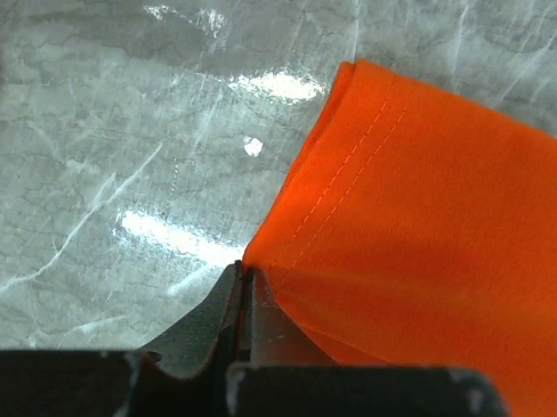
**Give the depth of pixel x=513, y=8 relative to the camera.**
approx. 14.0 cm

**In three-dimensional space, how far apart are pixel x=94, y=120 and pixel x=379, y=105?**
approx. 10.2 cm

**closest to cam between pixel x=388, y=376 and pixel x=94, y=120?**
pixel x=388, y=376

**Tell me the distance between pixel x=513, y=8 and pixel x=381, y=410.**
approx. 14.7 cm

